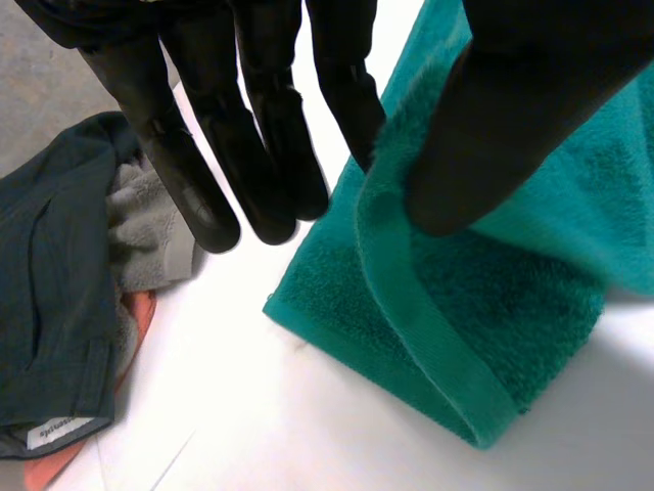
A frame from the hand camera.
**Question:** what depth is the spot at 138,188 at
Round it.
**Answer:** 35 centimeters.

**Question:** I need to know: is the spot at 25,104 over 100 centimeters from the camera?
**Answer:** No.

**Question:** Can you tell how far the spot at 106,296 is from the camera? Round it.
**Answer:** 30 centimeters.

